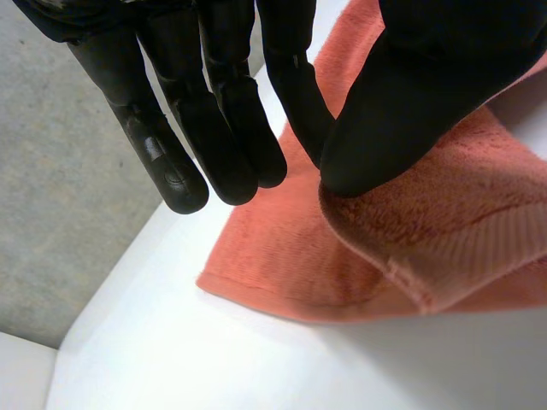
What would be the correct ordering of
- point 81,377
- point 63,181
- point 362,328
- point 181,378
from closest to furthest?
point 362,328
point 181,378
point 81,377
point 63,181

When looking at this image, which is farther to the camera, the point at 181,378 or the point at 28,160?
the point at 28,160

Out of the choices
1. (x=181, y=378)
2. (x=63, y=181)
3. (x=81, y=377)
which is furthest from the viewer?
(x=63, y=181)

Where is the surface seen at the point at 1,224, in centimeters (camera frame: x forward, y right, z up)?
(55.3, -45.4, -2.7)

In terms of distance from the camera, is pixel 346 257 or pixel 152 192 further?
pixel 152 192

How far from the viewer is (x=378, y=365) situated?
15.9 centimetres

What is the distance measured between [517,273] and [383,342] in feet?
0.221

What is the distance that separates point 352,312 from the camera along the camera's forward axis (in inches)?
7.09

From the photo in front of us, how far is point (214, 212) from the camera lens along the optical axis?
16.65 inches

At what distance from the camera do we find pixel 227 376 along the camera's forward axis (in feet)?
0.757

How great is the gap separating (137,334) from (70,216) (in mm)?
326

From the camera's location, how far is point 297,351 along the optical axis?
0.198m

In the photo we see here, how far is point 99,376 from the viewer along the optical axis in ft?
1.301

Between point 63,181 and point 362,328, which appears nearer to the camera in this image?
point 362,328

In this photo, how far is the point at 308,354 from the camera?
0.629 feet

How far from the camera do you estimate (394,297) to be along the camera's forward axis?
0.539ft

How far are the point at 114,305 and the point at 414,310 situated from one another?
473 mm

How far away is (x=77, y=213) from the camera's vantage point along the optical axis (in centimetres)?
59.9

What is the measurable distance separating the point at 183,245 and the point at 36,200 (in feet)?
1.060

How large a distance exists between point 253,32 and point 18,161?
1.573 ft

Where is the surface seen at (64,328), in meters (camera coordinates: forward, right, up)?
(0.629, -0.397, -0.229)

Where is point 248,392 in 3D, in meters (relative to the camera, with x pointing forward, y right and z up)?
(0.209, -0.016, -0.116)

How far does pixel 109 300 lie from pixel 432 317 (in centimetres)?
51.9
